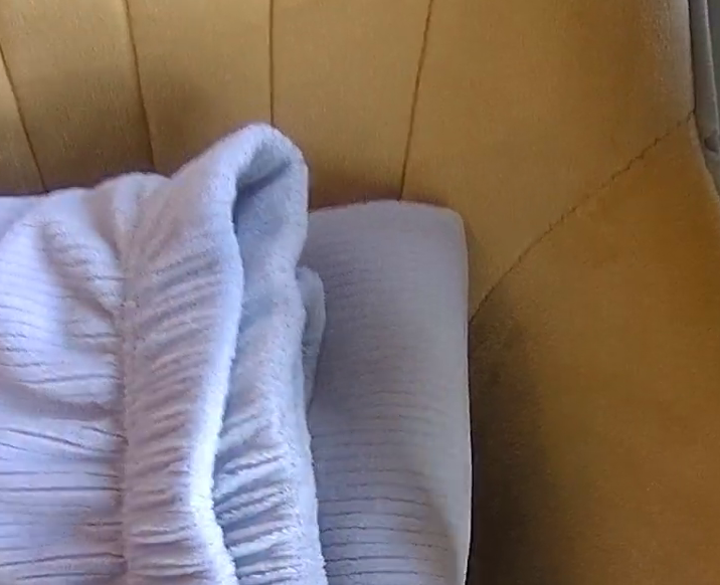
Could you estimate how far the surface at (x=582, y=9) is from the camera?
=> 18.4 centimeters or so.
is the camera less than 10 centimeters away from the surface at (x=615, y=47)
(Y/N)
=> N
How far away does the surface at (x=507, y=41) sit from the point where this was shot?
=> The camera is 20.1 centimeters from the surface at (x=507, y=41).
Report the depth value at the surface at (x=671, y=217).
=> It's 18.4 centimeters away.
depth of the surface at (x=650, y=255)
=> Close to 19.0 centimeters.
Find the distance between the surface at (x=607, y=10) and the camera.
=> The camera is 18.0 centimeters from the surface at (x=607, y=10).
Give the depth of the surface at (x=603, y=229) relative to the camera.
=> Depth: 20.3 centimeters.
